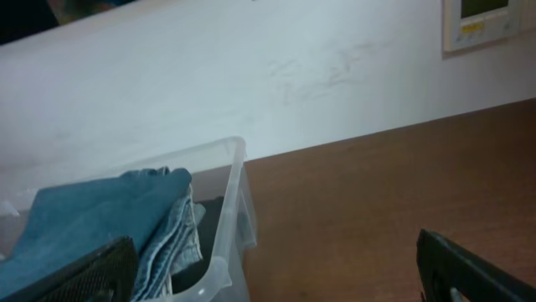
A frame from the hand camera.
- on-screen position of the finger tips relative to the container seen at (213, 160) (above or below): below
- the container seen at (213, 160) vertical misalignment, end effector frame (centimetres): down by 12
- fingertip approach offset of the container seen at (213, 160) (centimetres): 30
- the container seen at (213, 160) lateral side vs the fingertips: left
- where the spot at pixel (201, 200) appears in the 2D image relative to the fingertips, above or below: above
